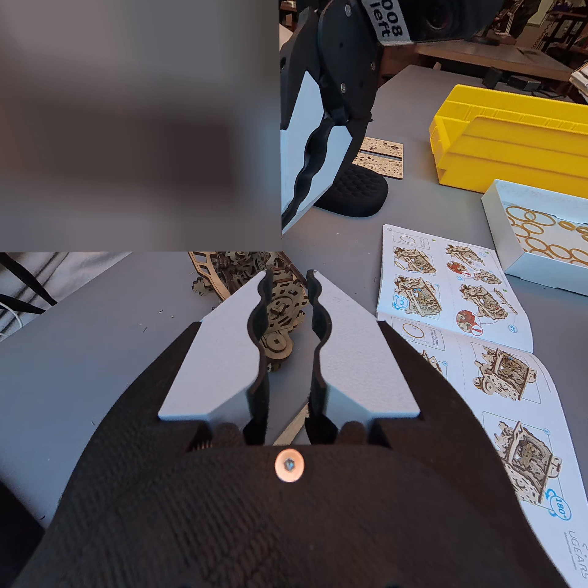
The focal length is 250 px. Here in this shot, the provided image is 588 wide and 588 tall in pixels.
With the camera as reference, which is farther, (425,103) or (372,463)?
(425,103)

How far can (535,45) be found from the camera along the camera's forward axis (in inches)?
168.82

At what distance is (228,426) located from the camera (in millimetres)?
60

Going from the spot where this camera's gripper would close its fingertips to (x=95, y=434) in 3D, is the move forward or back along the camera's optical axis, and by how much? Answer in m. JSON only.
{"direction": "back", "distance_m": 0.094}

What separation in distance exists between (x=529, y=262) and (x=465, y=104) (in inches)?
15.66

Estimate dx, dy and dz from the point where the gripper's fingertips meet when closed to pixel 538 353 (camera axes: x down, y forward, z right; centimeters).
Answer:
(6.8, 7.2, 22.5)

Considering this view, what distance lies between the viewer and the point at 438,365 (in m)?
0.20

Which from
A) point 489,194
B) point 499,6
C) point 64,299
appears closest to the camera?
point 499,6

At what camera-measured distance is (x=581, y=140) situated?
12.93 inches

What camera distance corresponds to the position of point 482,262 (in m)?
0.29

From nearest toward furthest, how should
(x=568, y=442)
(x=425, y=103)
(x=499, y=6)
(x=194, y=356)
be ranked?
1. (x=194, y=356)
2. (x=499, y=6)
3. (x=568, y=442)
4. (x=425, y=103)

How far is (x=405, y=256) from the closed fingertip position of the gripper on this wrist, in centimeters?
19.0

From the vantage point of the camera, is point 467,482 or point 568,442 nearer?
point 467,482

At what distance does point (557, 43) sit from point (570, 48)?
3.062 feet

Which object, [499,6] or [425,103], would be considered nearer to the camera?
[499,6]

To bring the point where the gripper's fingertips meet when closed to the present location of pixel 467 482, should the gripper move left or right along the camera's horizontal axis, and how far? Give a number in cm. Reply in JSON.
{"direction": "right", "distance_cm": 3.7}

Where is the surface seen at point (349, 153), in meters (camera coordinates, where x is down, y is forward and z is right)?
(-0.118, 0.208, 0.047)

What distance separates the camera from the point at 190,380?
0.07 metres

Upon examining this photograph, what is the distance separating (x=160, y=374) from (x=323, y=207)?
318mm

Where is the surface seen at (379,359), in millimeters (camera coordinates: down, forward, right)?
(21, 79, 27)

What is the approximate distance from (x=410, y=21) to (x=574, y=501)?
0.32 meters

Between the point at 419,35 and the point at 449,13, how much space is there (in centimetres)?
2.6

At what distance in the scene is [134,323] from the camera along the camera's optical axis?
0.21 metres

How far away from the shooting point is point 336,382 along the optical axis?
0.234 ft

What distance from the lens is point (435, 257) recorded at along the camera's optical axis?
294 mm

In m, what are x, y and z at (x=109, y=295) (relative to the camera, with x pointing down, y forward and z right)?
(0.002, 0.226, -0.169)

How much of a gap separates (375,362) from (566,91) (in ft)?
6.41
